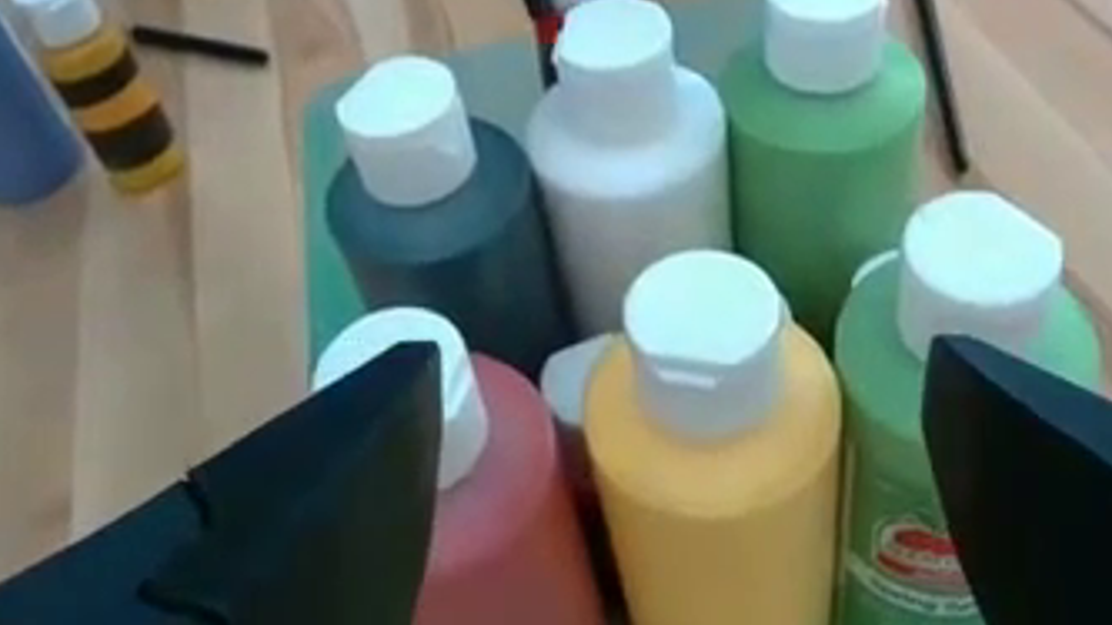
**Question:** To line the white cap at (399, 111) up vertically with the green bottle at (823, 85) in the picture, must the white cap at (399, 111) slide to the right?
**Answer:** yes

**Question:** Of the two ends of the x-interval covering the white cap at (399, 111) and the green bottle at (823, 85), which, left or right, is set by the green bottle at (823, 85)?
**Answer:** right

